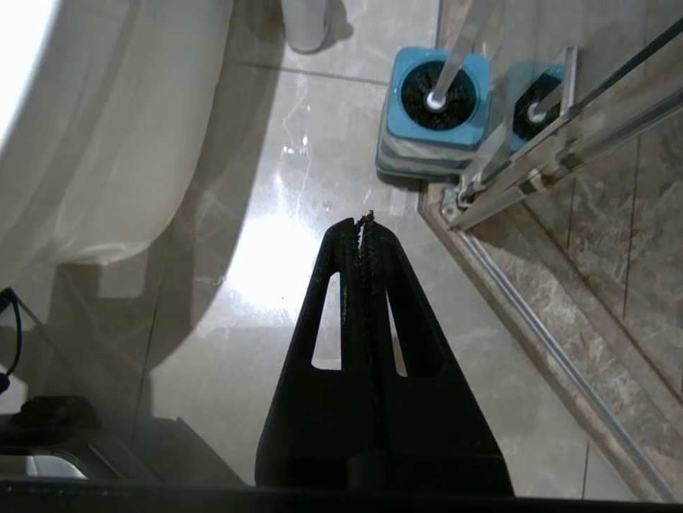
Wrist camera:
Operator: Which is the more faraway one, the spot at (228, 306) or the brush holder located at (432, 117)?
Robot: The spot at (228, 306).
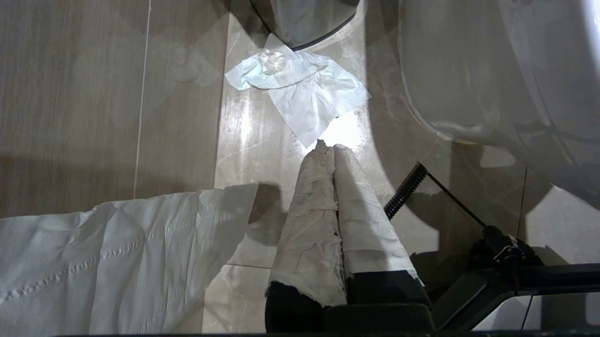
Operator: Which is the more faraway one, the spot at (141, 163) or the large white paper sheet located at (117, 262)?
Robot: The spot at (141, 163).
